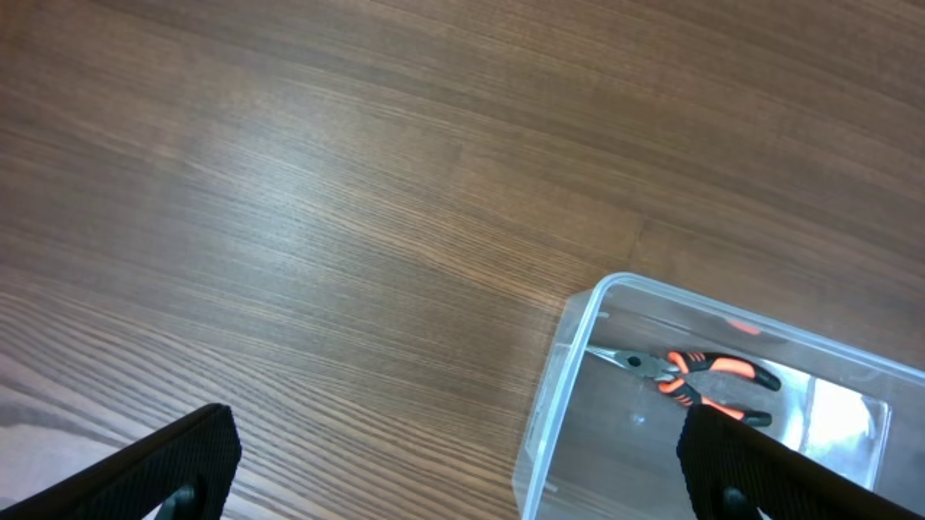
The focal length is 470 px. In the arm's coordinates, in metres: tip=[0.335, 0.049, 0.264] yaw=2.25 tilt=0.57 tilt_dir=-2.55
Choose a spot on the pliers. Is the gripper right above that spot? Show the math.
Pliers: at (656, 369)
Spot straight below the gripper: (444, 343)
Gap right in the image ≈ 0.172 m
Gap up in the image ≈ -0.019 m
Image right, in the arm's axes = (cos(yaw), sin(yaw)) = (cos(2.25), sin(2.25)) = (-0.628, 0.778)
Image up, in the arm's axes = (-sin(yaw), cos(yaw)) = (-0.778, -0.628)
Move = gap right · image right + gap up · image up = 0.172 · (-0.628, 0.778) + (-0.019) · (-0.778, -0.628) = (-0.093, 0.146) m
New position = tip + move = (0.335, 0.049) + (-0.093, 0.146) = (0.242, 0.195) m
Length of the move = √((-0.093)² + 0.146²) = 0.173 m
Lined up (within 0.02 m)? 0.173 ≥ 0.02, so no
